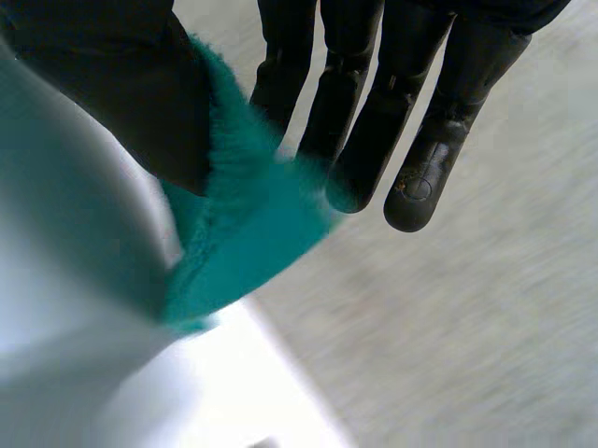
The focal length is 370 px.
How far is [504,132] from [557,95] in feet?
0.262

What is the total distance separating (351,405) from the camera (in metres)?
0.529

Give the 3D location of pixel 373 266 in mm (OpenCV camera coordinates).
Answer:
(110, 65, 526)

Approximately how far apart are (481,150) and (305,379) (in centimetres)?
41.0

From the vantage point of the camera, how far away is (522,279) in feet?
1.601

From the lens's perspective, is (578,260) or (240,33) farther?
(240,33)

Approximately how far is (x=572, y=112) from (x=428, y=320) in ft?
1.100

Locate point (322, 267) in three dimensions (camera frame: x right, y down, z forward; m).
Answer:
(0.039, 0.068, 0.539)

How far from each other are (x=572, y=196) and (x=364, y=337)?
0.334 metres

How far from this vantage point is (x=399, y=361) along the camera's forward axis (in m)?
0.517

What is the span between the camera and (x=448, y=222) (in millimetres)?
507

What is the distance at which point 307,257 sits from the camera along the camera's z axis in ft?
1.785

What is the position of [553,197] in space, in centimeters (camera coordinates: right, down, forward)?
(34.1, -3.1, 48.2)

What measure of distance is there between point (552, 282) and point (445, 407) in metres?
0.222

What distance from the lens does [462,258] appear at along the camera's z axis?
50.3cm

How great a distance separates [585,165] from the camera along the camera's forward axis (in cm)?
47.6

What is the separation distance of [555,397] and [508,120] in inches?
14.62

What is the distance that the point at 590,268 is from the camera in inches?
18.62

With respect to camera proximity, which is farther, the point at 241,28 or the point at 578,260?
the point at 241,28

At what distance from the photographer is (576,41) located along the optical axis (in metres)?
0.479
